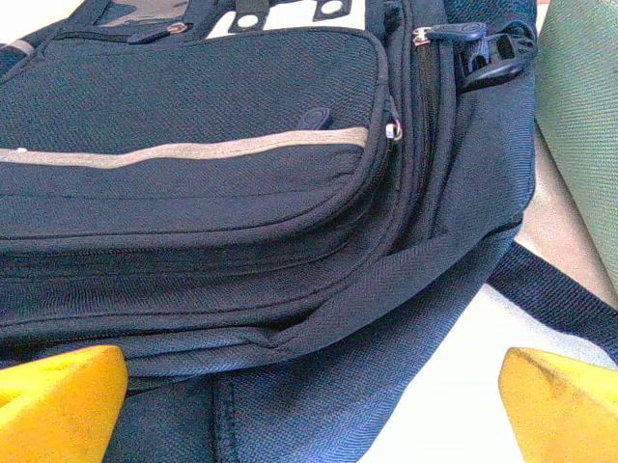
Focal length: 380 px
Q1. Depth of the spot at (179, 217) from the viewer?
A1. About 13.4 cm

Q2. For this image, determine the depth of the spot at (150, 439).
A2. About 10.9 cm

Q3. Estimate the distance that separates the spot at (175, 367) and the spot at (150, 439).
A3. About 2.1 cm

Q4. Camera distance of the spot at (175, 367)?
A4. About 11.4 cm

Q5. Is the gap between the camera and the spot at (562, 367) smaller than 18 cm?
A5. Yes

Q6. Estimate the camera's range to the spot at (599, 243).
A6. About 16.9 cm

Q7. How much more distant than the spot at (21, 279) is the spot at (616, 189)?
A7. About 2.4 cm

